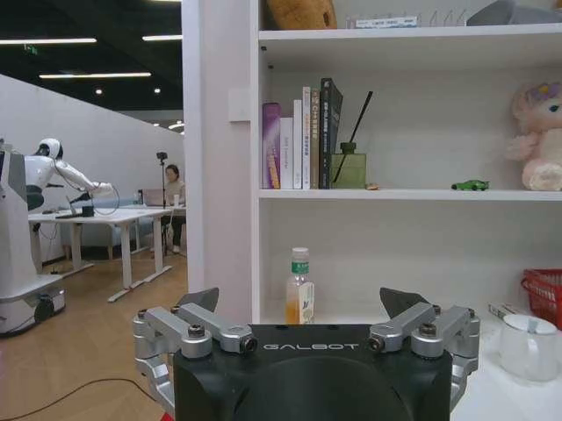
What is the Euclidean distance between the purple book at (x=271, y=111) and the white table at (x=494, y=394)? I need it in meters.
0.718

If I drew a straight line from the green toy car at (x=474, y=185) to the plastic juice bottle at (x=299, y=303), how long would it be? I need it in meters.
0.484

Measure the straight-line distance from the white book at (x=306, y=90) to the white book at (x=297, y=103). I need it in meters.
0.036

